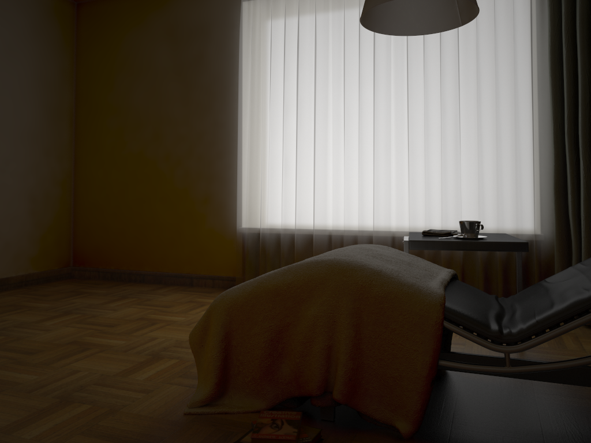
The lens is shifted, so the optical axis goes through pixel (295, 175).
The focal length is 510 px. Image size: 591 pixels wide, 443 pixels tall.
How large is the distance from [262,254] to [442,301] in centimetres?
232

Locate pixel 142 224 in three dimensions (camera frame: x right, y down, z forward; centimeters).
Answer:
(-128, 41, 426)

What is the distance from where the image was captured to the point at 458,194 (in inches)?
128

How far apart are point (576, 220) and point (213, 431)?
231 cm

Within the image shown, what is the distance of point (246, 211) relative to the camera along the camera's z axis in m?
3.78

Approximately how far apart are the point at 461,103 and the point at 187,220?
2253 millimetres

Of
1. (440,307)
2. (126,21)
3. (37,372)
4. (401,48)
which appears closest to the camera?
(440,307)

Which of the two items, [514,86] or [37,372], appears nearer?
[37,372]

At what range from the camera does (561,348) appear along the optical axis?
2.39 metres

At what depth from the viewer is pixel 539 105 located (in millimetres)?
3114

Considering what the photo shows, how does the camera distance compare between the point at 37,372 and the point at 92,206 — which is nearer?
the point at 37,372

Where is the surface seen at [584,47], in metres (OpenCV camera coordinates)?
(1.59, -0.71, 2.81)

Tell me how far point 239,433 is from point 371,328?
507 mm

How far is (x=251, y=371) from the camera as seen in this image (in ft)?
5.66

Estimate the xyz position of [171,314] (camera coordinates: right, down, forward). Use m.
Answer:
(-0.75, 0.84, 3.09)

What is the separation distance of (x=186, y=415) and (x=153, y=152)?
2.87m

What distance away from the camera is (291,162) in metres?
3.71

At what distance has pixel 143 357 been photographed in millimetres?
2269

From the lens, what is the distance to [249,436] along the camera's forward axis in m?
1.43

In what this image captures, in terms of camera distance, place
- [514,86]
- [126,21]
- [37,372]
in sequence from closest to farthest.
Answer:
[37,372] < [514,86] < [126,21]

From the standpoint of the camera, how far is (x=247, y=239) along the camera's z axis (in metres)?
3.77

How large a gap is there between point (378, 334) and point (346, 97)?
2240mm
